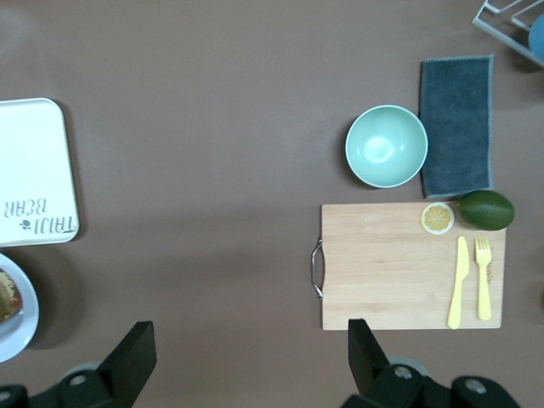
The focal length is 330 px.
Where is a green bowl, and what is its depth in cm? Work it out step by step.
Pixel: (386, 142)
Opposite edges: (345, 146), (427, 146)
Size in the image = 427 - 345 = 82 px
Real size ≈ 13.4 cm
Depth = focal length * real size / size in the image = 330 * 13.4 / 82 = 53.9 cm
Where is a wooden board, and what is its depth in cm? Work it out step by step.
Pixel: (389, 271)
Opposite edges: (325, 266), (503, 266)
Size in the image = 503 - 325 = 178 px
Real size ≈ 32.5 cm
Depth = focal length * real size / size in the image = 330 * 32.5 / 178 = 60.3 cm
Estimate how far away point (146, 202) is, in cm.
60.7
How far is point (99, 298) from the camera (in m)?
0.633
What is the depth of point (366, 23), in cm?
56.0
